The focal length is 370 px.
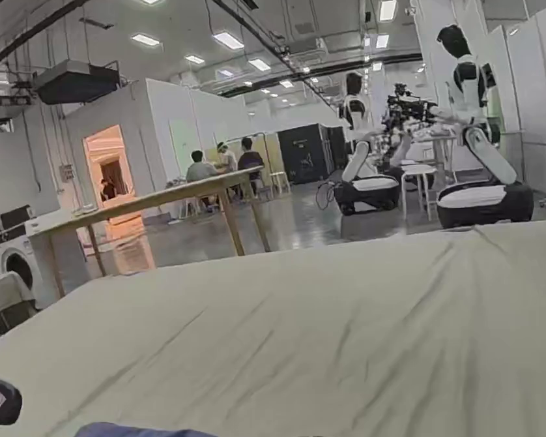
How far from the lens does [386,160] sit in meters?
5.029

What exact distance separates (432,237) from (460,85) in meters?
1.671

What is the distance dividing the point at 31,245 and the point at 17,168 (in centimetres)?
590.4

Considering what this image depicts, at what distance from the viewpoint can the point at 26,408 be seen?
54.4 cm

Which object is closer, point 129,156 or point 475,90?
point 475,90

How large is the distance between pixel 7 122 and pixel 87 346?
8.468 meters

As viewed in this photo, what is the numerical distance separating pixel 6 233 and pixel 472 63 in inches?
146.44

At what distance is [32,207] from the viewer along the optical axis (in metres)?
7.131

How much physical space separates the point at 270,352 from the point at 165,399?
0.630ft

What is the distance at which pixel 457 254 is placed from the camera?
87.0 cm

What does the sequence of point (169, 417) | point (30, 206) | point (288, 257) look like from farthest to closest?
point (30, 206) → point (288, 257) → point (169, 417)

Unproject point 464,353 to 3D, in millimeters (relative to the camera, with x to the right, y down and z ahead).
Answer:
(274, 187, 453)

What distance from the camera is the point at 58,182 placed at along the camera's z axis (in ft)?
24.285

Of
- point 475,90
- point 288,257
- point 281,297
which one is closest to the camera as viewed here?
point 281,297

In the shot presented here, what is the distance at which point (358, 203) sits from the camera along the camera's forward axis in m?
3.954

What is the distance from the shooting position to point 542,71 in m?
2.611

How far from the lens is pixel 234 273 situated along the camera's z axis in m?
1.144

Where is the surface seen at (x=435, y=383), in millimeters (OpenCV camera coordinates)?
(208, 207, 408)

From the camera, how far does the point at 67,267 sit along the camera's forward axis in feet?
9.227

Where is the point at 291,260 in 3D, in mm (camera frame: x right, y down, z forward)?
(57, 130, 1147)

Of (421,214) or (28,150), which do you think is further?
(28,150)

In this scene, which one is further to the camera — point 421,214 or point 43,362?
point 421,214

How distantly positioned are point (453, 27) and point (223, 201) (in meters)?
2.012
